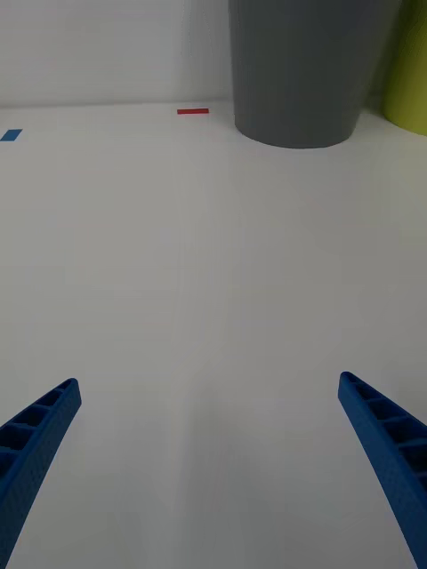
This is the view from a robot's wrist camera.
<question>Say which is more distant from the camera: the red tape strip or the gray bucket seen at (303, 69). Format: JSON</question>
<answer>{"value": "red tape strip"}</answer>
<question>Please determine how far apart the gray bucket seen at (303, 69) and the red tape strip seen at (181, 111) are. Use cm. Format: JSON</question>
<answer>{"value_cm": 20.7}</answer>
